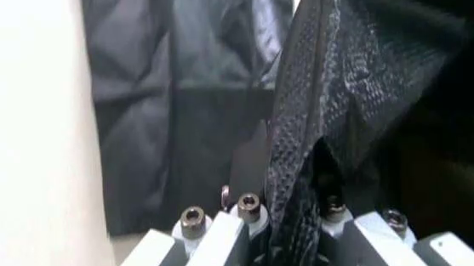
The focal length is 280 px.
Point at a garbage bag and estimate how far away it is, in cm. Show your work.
Pixel: (188, 10)
Opposite edges: (92, 85), (270, 64)
Apparent size = √((270 - 92)² + (85 - 64)²) = 179 px
Actual size ≈ 21.4 cm
Depth = focal length × actual size / apparent size = 280 × 21.4 / 179 = 33.5 cm
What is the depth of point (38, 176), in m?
0.28
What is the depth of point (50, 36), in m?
0.28
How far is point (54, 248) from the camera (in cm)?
28.3
